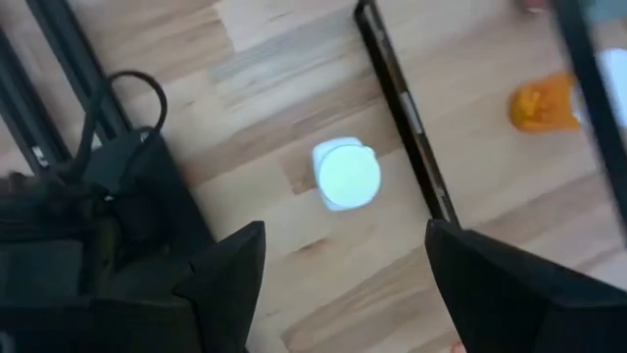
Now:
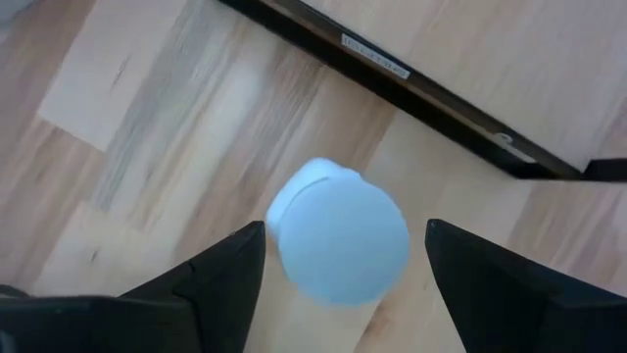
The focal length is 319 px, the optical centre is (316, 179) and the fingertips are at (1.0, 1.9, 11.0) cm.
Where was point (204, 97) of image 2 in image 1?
[308, 66]
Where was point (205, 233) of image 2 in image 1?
[259, 135]
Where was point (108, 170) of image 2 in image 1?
[232, 63]
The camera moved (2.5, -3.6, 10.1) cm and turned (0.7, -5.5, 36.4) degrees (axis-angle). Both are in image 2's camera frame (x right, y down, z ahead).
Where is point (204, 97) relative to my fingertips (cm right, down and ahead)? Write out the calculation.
Match in image 1: (308, 66)
Lens distortion: small
Without the rotation = (308, 66) rotated by (-0.7, 5.5, -36.4) degrees = (273, 88)
Shift in x = 273 - 204 = 69 px
Pixels from centre = 273 - 316 = -43 px
Depth = (focal length · move right - pixels from centre · move ahead) / shift = (319 · 2.5 - (-43) · 10.1) / 69 = (797.5 - (-434.3)) / 69 = 1231.8 / 69 = 17.9 cm
Right of the camera = (x - centre x) · depth / focal length = (204 - 316) · 17.9 / 319 = -6.3 cm
Down from the camera = (y - centre y) · depth / focal length = (97 - 179) · 17.9 / 319 = -4.6 cm
From the fingertips = (right, down, depth) - fingertips = (-6.3, -4.6, 17.9) - (1.0, 1.9, 11.0) = (-7.3, -6.5, 6.9) cm
Is that point where the fingertips would close? no
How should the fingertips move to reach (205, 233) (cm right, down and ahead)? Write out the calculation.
Match in image 1: (259, 135)
Lens distortion: small
Without the rotation = (259, 135) rotated by (-0.7, 5.5, -36.4) degrees = (275, 172)
Shift in x = 275 - 205 = 70 px
Pixels from centre = 275 - 316 = -41 px
Depth = (focal length · move right - pixels from centre · move ahead) / shift = (319 · 2.5 - (-41) · 10.1) / 70 = (797.5 - (-414.1)) / 70 = 1211.6 / 70 = 17.3 cm
Right of the camera = (x - centre x) · depth / focal length = (205 - 316) · 17.3 / 319 = -6.0 cm
Down from the camera = (y - centre y) · depth / focal length = (233 - 179) · 17.3 / 319 = 2.9 cm
From the fingertips = (right, down, depth) - fingertips = (-6.0, 2.9, 17.3) - (1.0, 1.9, 11.0) = (-7.0, 1.0, 6.3) cm
Is that point where the fingertips would close? no
